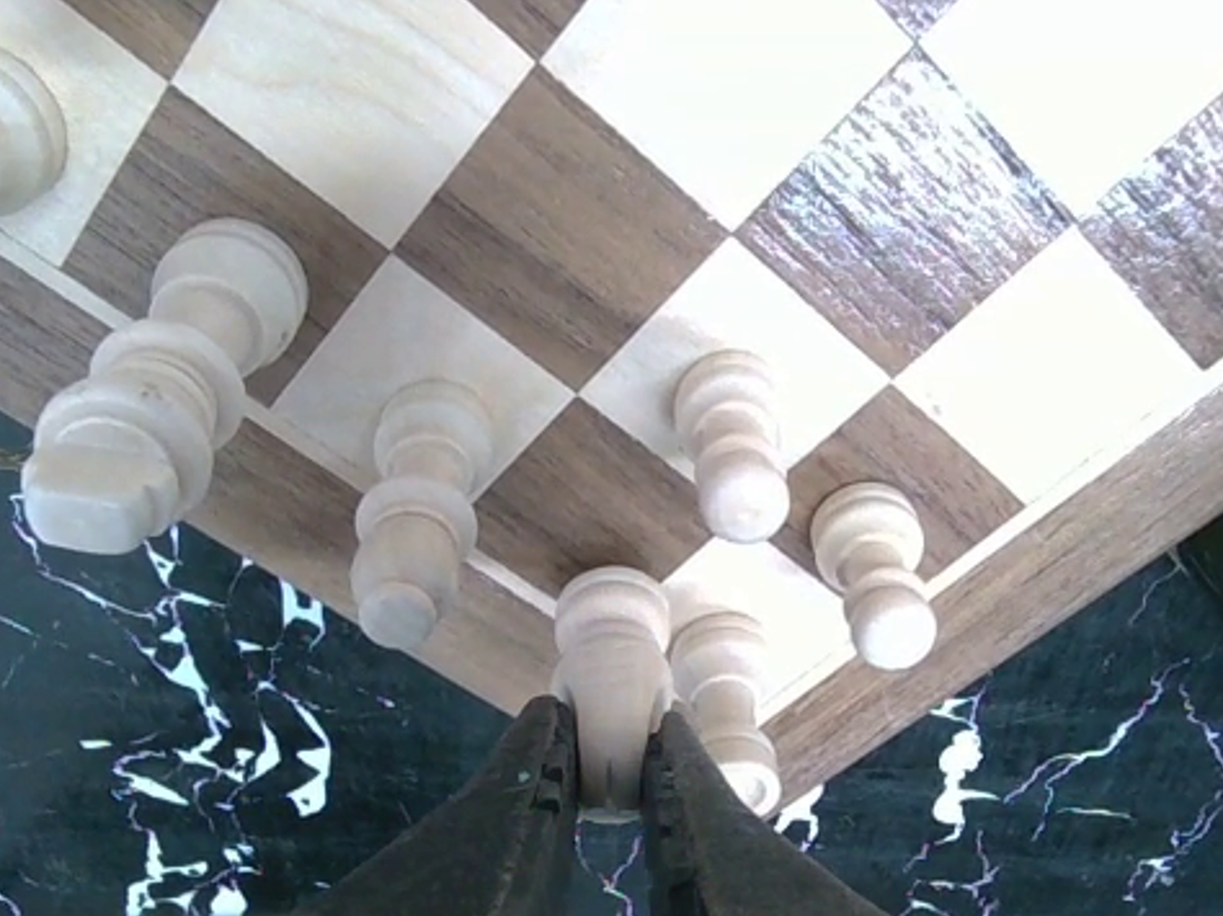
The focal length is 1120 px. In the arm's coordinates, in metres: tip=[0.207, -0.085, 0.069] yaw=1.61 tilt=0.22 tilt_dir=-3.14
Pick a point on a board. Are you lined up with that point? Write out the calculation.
Board: pixel (1004, 189)
Where the gripper would land: (607, 731)
Error right in the picture ≈ 0.048 m
Error up in the picture ≈ 0.062 m
Picture right, in the arm's axes = (cos(yaw), sin(yaw)) = (cos(1.61), sin(1.61)) = (-0.039, 0.999)
Picture up, in the arm's axes = (-sin(yaw), cos(yaw)) = (-0.999, -0.039)
Move = error right · picture right + error up · picture up = 0.048 · (-0.039, 0.999) + 0.062 · (-0.999, -0.039) = (-0.064, 0.046) m
Goal = tip + move = (0.207, -0.085) + (-0.064, 0.046) = (0.143, -0.039) m
Distance to move = √((-0.064)² + 0.046²) = 0.079 m
Lined up (within 0.02 m)? 0.079 ≥ 0.02, so no
